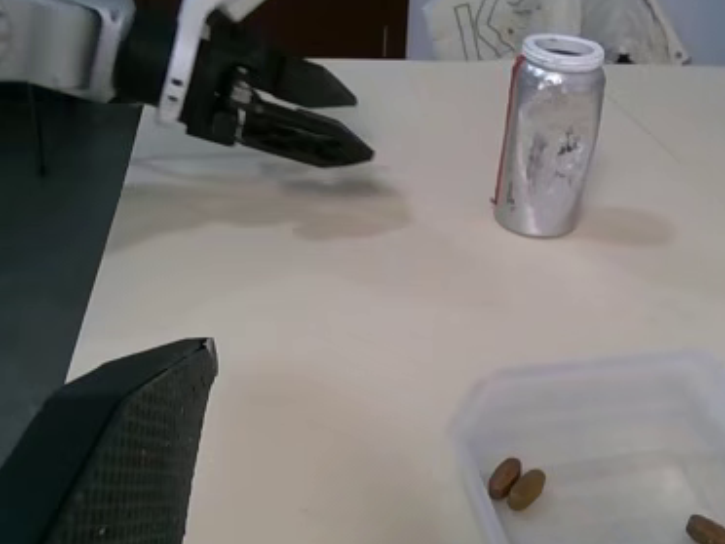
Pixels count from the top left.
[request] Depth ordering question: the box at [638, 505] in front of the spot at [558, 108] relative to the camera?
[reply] Yep
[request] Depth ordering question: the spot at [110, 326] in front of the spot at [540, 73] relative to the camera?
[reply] Yep
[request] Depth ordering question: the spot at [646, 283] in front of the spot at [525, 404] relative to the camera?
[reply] Nope
